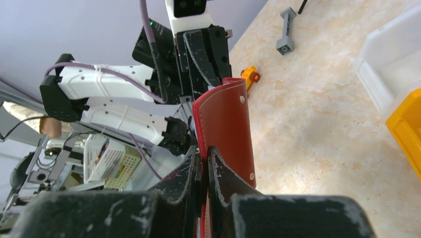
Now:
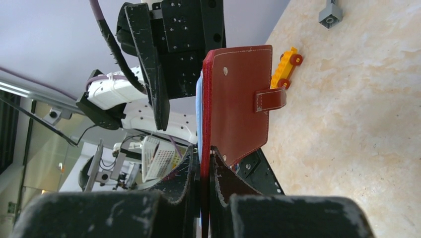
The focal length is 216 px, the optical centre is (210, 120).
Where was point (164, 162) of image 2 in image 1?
[111, 163]
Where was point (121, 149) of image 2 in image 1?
[65, 147]
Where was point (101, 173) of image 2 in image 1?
[36, 173]
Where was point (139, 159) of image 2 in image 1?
[78, 159]
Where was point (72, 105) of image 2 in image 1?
[4, 92]
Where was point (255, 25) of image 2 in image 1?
hidden
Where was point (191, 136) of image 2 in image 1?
[156, 135]
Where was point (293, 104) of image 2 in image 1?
[250, 115]
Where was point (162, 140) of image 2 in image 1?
[113, 139]
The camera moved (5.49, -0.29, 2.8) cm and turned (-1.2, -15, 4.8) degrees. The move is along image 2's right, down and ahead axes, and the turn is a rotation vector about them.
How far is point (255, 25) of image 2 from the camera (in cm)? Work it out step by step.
In image 1: hidden, so can't triangulate
Depth by eye ≈ 74.3 cm
